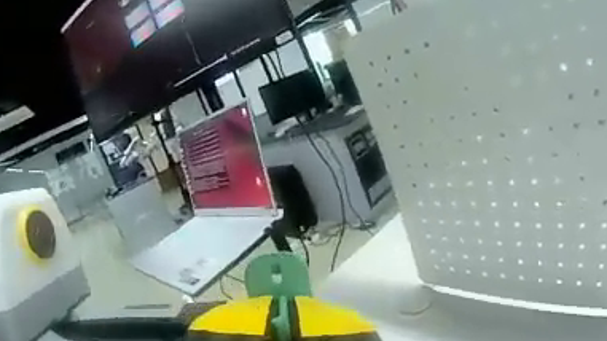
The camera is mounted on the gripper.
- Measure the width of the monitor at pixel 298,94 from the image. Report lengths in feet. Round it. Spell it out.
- one foot
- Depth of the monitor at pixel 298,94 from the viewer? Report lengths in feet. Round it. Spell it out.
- ten feet
